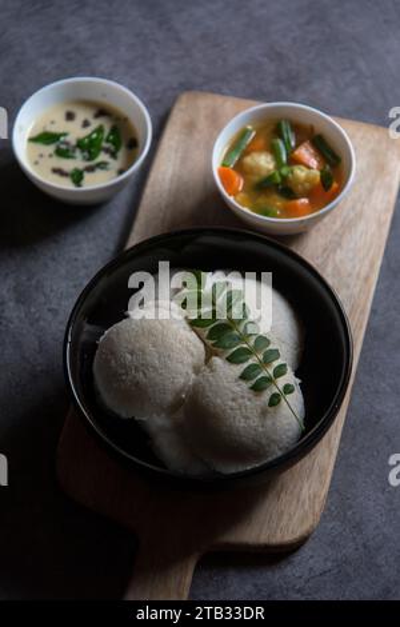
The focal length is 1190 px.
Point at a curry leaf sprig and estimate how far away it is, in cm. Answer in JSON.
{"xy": [239, 339], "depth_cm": 69.9}
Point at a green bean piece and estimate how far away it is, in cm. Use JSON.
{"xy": [239, 147], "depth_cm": 83.9}
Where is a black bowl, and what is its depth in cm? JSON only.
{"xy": [206, 258], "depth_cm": 78.2}
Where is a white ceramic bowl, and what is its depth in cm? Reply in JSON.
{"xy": [302, 118], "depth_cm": 84.3}
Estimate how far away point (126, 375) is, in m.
0.700
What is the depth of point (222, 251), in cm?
77.8
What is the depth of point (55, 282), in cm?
83.9
